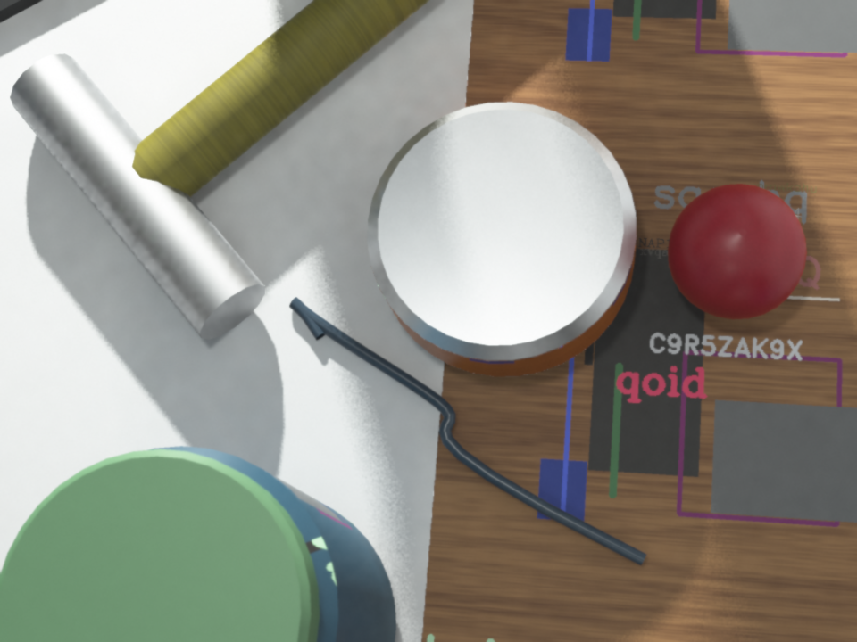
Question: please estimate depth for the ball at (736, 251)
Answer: About 43.9 cm

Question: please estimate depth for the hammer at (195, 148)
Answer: About 48.6 cm

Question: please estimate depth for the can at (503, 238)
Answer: About 45.5 cm

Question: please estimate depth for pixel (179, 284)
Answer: About 47.5 cm

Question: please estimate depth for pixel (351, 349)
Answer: About 48.5 cm

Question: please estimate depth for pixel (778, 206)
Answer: About 44.7 cm

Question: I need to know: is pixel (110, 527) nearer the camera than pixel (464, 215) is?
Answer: Yes

